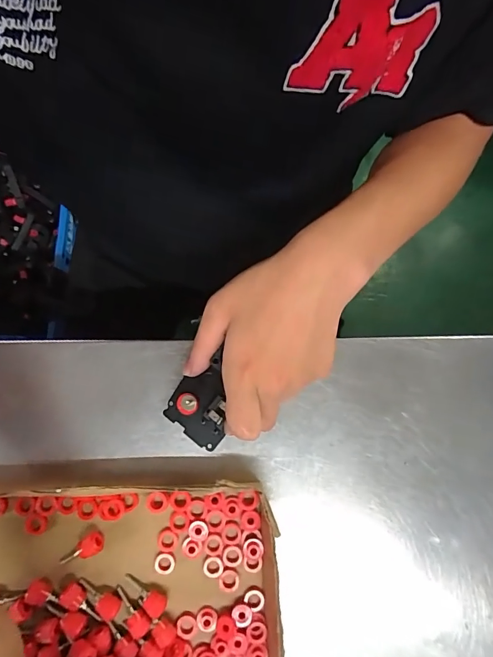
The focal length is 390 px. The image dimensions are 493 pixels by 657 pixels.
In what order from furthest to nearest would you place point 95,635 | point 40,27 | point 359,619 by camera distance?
point 359,619 → point 95,635 → point 40,27

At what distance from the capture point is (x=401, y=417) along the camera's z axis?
1.059 ft

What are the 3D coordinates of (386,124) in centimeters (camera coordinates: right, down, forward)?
(11.3, -16.4, 33.2)

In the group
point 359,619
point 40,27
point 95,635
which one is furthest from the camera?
point 359,619

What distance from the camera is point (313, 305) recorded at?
0.810 ft

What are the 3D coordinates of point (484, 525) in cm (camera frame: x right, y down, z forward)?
(18.7, 15.5, 30.6)

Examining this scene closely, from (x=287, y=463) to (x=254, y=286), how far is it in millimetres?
149

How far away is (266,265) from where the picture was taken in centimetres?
25.9

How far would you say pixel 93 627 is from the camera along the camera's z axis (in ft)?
0.892

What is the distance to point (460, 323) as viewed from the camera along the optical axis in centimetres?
125.1

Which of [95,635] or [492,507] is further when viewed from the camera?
[492,507]

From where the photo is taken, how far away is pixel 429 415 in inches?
12.66

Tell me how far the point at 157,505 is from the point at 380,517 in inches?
6.85

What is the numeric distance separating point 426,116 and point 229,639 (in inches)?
16.59

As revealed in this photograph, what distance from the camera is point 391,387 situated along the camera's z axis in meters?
0.329

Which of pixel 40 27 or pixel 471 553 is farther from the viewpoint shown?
pixel 471 553

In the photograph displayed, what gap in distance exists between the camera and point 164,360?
0.324 metres

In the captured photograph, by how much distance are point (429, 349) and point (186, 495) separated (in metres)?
0.230

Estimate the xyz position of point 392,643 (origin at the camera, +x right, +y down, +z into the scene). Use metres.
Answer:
(0.109, 0.236, 0.285)

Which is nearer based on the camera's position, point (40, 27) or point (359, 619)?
point (40, 27)

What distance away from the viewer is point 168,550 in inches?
11.30

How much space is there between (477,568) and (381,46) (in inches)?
14.55

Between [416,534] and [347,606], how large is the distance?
0.077 metres
